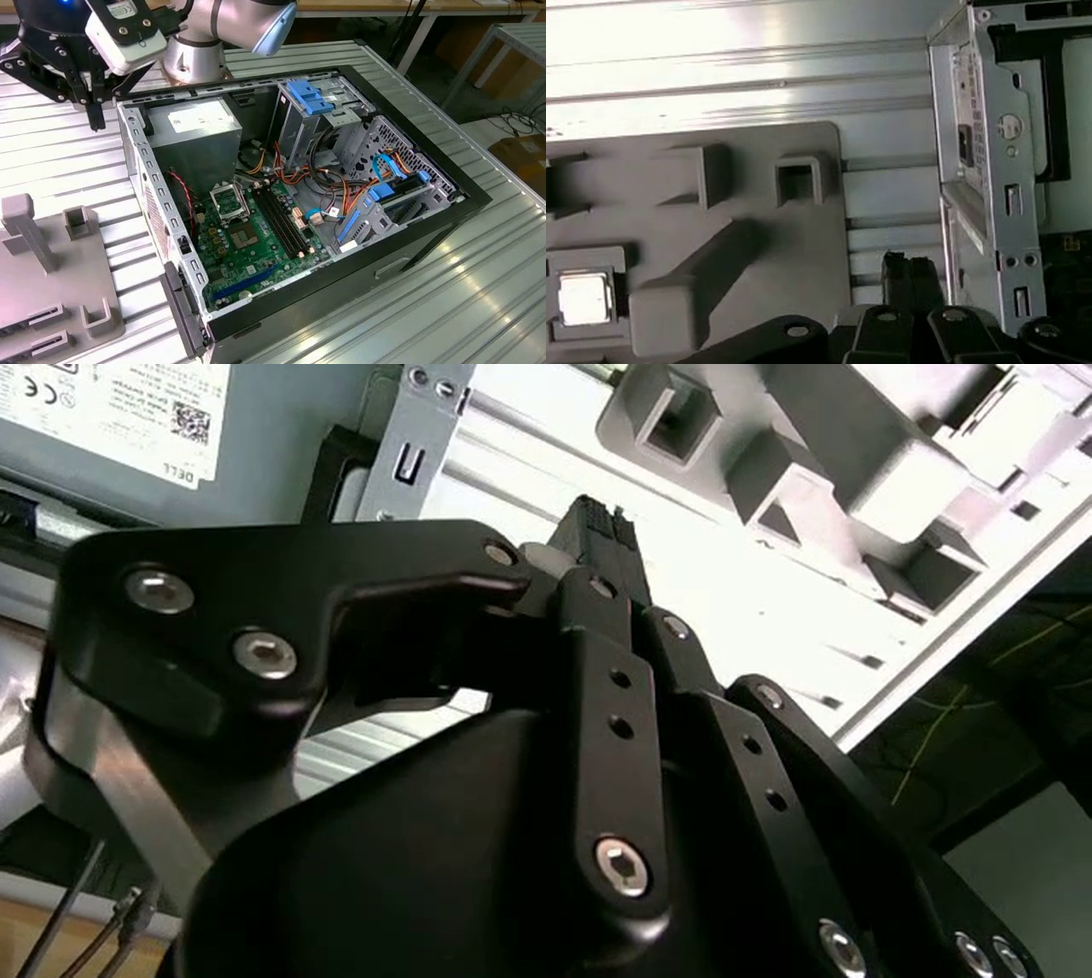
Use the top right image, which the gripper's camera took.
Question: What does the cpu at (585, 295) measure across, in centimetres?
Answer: Something like 3.4 cm.

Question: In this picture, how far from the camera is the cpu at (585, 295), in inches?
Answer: Estimated at 13.8 in.

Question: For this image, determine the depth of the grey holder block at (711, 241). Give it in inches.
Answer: 12.2 in from the camera.

